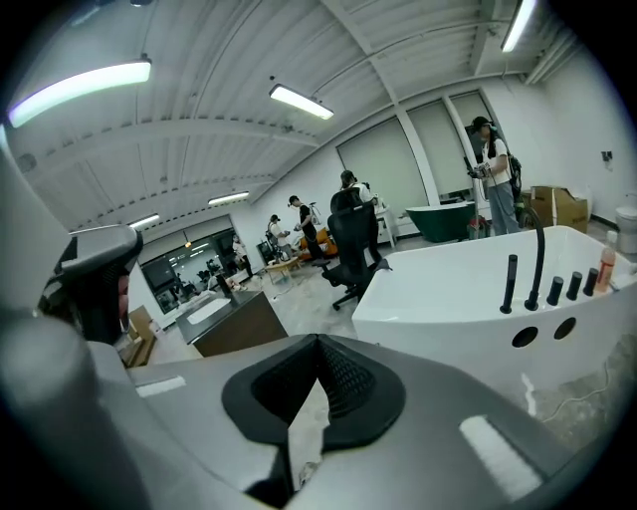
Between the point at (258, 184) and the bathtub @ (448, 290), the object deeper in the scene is the point at (258, 184).
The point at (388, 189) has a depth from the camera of 2.87 meters.
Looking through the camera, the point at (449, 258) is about 0.75 meters away.
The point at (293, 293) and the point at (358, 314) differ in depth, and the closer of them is the point at (358, 314).
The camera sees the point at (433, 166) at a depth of 2.19 meters.
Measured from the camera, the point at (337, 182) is 3.35 meters away.
